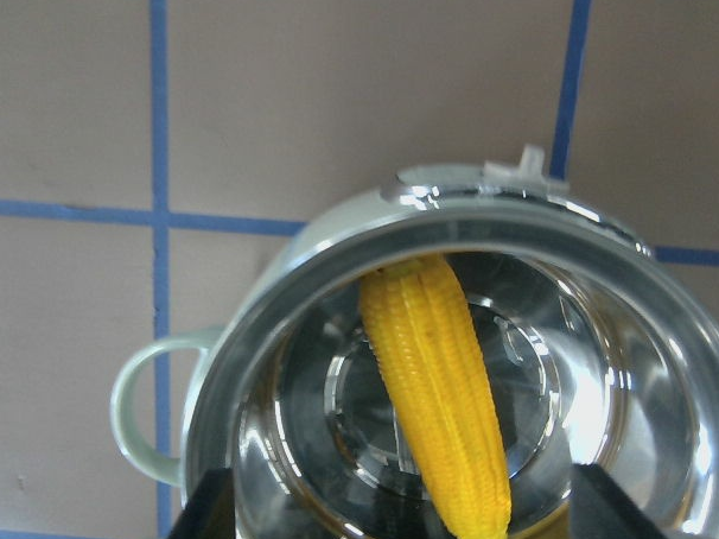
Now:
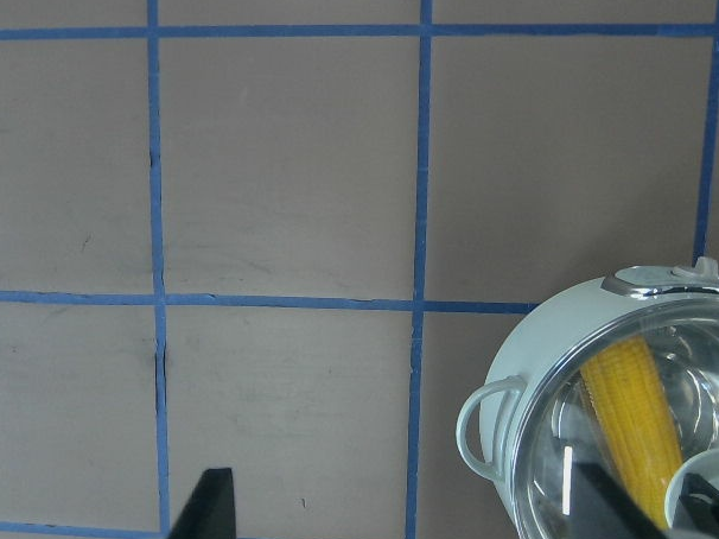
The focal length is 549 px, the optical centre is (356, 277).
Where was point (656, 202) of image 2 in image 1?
[504, 77]
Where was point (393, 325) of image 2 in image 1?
[126, 246]
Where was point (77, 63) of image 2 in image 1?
out of view
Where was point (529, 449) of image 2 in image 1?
[210, 441]
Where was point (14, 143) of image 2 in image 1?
out of view
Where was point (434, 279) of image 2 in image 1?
[182, 181]
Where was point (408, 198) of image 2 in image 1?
[140, 55]
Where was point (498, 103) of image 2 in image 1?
out of view
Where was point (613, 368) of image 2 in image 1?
[377, 318]
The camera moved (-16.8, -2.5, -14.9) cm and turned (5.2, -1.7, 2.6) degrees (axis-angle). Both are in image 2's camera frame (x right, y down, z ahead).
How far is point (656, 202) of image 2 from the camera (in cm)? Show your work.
In image 1: (504, 77)
Lens distortion: small
Without the rotation = (504, 77) rotated by (-5.2, 1.7, -2.6) degrees = (509, 124)
Disparity in x = 509 − 656 = -147 px
Pixels from centre = 509 − 356 = 153 px
Depth = (focal length × move right − pixels from centre × move ahead) / disparity = (549 × (-16.8) − 153 × (-14.9)) / (-147) = (-9223.2 − (-2279.7)) / (-147) = -6943.5 / (-147) = 47.2 cm
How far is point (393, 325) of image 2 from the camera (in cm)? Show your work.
In image 1: (126, 246)
Lens distortion: small
Without the rotation = (126, 246) rotated by (-5.2, 1.7, -2.6) degrees = (145, 306)
Disparity in x = 145 − 393 = -248 px
Pixels from centre = 145 − 356 = -211 px
Depth = (focal length × move right − pixels from centre × move ahead) / disparity = (549 × (-16.8) − (-211) × (-14.9)) / (-248) = (-9223.2 − 3143.9) / (-248) = -12367.1 / (-248) = 49.9 cm
